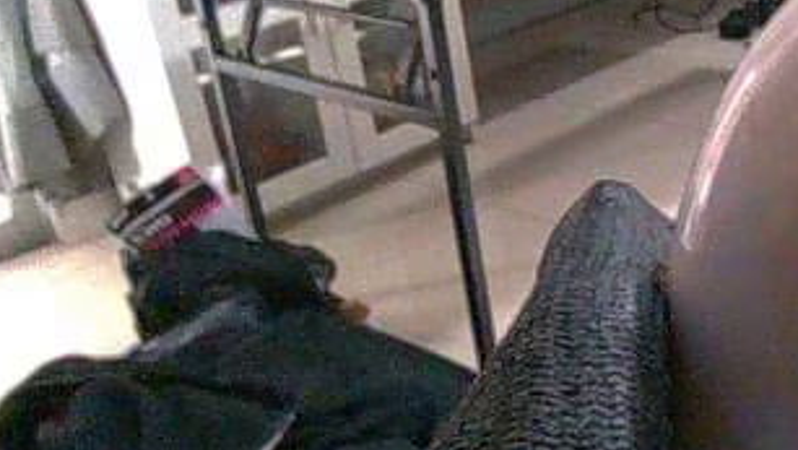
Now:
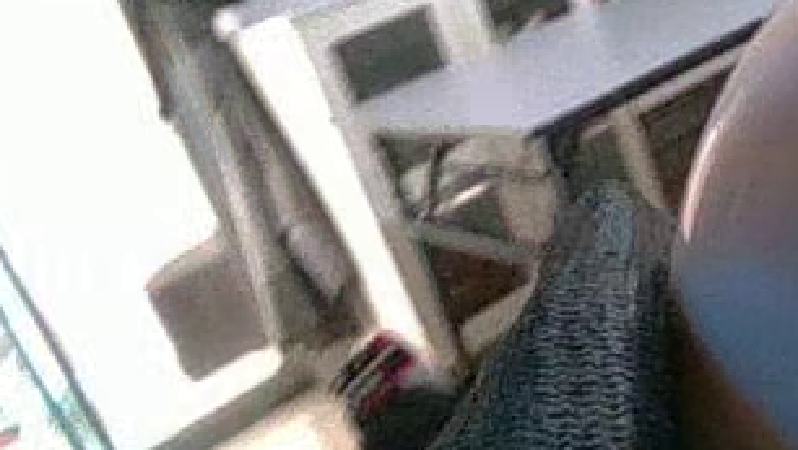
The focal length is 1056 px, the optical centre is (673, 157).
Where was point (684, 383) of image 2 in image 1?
on the gripper
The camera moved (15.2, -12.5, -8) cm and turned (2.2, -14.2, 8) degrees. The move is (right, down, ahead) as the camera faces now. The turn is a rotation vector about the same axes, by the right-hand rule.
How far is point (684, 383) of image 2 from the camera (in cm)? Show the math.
Same point in image 1: it moves with the camera, so can't triangulate
Depth ≈ 7.5 cm
